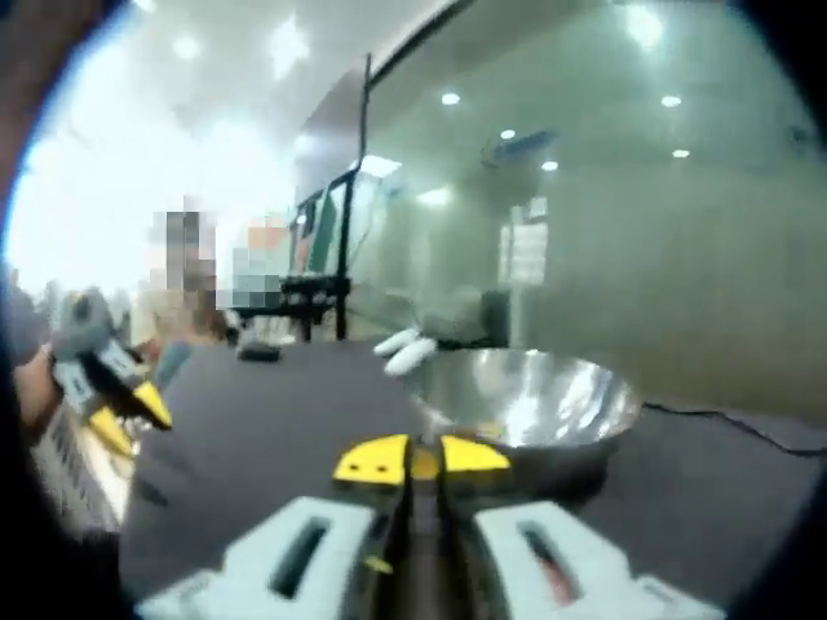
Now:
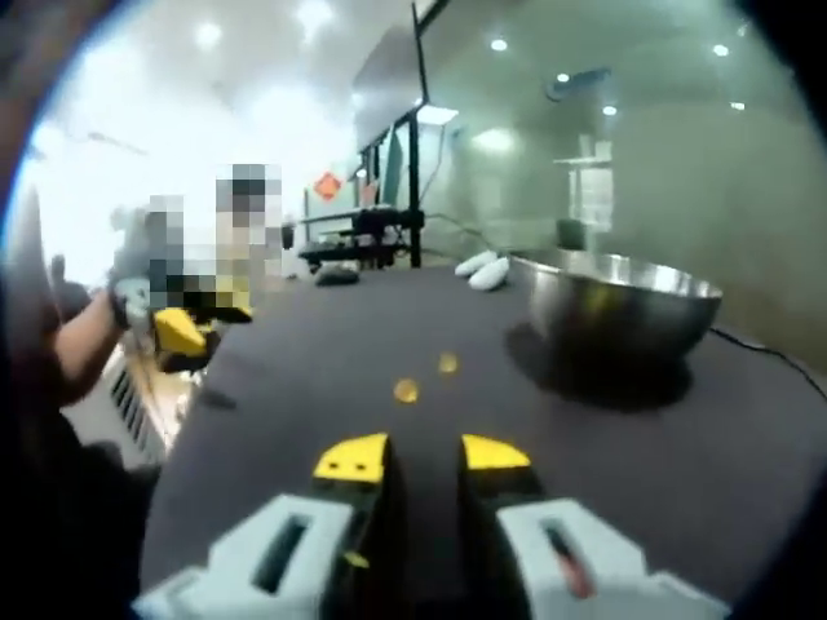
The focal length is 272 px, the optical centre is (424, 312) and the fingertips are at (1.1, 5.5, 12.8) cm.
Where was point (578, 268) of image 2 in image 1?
[488, 367]
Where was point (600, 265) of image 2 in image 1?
[513, 362]
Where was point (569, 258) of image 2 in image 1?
[479, 360]
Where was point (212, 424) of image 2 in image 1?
[151, 518]
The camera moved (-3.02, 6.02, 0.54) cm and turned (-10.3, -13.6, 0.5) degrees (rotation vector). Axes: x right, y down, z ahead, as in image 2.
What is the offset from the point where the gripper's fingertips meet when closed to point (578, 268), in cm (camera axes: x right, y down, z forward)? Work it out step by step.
Match in image 1: (488, 367)
Lens distortion: too large to triangulate
Depth: about 27.5 cm
Right of the camera: about 17.7 cm
Down from the camera: about -5.1 cm
From the fingertips = (right, down, depth) - fingertips = (17.7, -5.1, 27.5) - (1.1, 5.5, 12.8) = (16.6, -10.6, 14.7) cm
Between the fingers? no
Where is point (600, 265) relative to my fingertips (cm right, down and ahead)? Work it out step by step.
Match in image 1: (513, 362)
Lens distortion: too large to triangulate
Depth: about 27.0 cm
Right of the camera: about 20.8 cm
Down from the camera: about -5.5 cm
From the fingertips = (right, down, depth) - fingertips = (20.8, -5.5, 27.0) - (1.1, 5.5, 12.8) = (19.7, -11.0, 14.2) cm
Between the fingers? no
